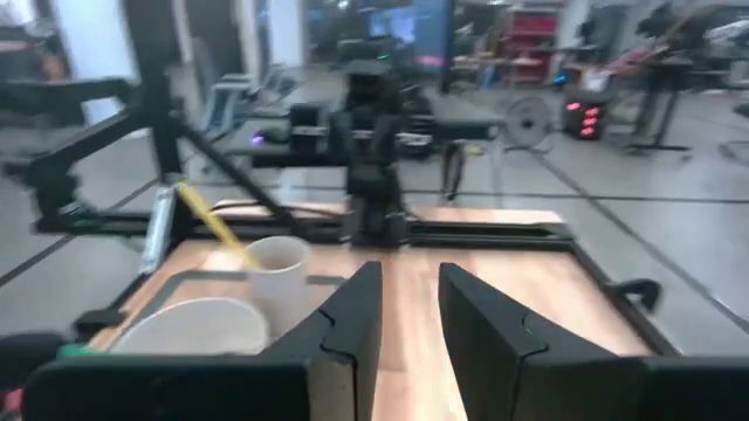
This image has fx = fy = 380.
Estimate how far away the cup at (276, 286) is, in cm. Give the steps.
Real size ≈ 6.6 cm
Endpoints: (252, 289), (305, 284)
Apparent size = √((305 - 252)² + (289 - 284)²) = 53 px
Distance from the camera = focal length · real size / apparent size = 380 · 6.6 / 53 = 47.3 cm
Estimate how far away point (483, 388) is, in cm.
7.4
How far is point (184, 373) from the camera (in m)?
0.04
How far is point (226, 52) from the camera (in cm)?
369.6
